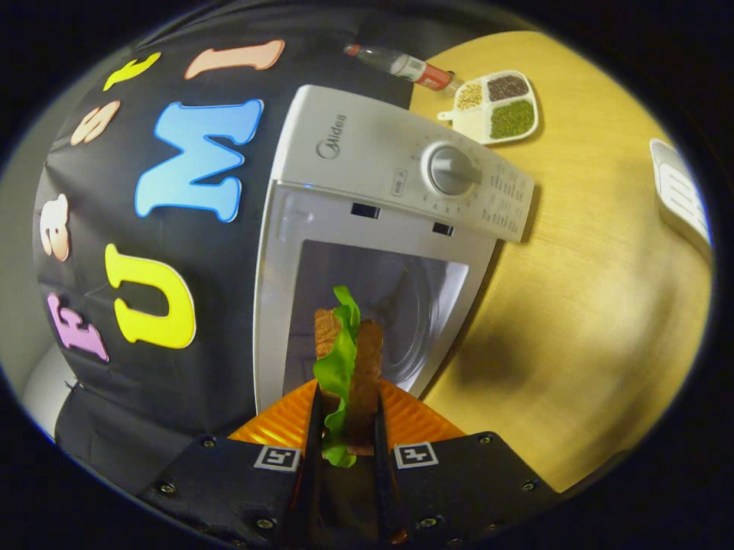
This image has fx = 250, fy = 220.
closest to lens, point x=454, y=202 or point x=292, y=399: Point x=292, y=399.
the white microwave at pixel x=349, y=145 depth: 5.0 inches.
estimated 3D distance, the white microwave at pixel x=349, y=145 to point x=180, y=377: 32.7 inches.
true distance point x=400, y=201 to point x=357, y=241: 2.0 inches.
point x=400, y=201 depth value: 6.0 inches.
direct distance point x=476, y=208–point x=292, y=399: 7.7 inches.
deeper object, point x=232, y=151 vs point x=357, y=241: Point x=232, y=151.
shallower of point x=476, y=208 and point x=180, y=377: Point x=476, y=208.
